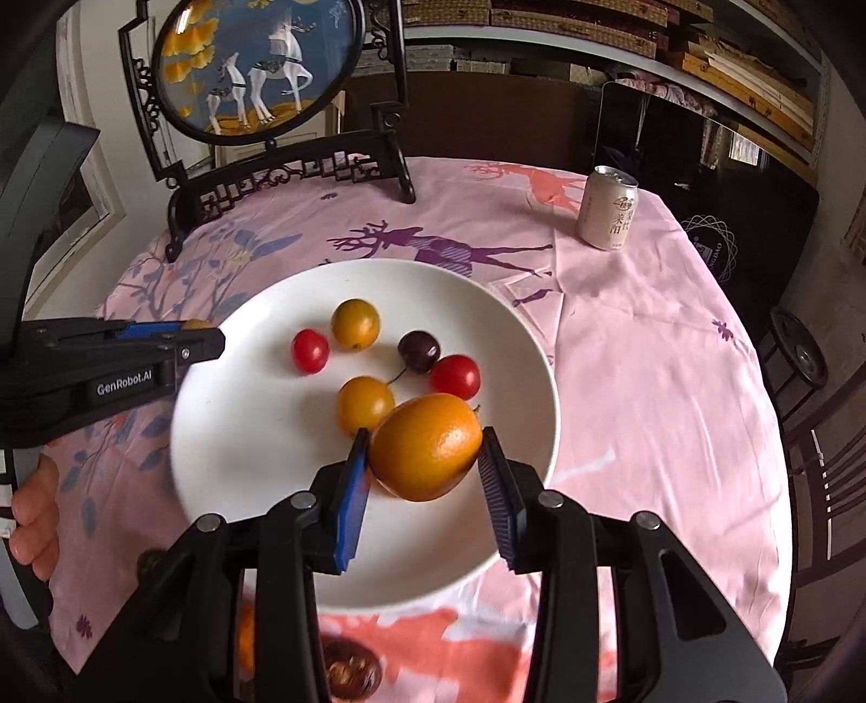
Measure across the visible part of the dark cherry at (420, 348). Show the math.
Physical size ≈ 2.6 cm
Endpoints: (405, 364), (433, 336)
Size in pixels = √((433 - 405)² + (364 - 336)²) = 40 px
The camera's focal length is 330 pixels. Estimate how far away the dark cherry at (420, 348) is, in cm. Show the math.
Depth = focal length · physical size / size in pixels = 330 · 2.6 / 40 = 21.4 cm
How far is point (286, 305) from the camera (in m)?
0.256
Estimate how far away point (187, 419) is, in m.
0.183
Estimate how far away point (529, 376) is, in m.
0.202
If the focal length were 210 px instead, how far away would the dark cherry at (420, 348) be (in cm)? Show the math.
Depth = focal length · physical size / size in pixels = 210 · 2.6 / 40 = 13.7 cm
